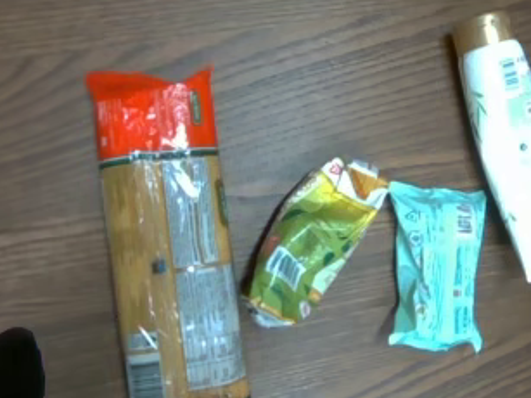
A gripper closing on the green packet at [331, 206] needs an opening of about 60 mm.
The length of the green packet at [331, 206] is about 135 mm.
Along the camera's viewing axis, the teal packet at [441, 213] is 443 mm out.
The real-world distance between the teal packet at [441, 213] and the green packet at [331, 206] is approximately 93 mm.
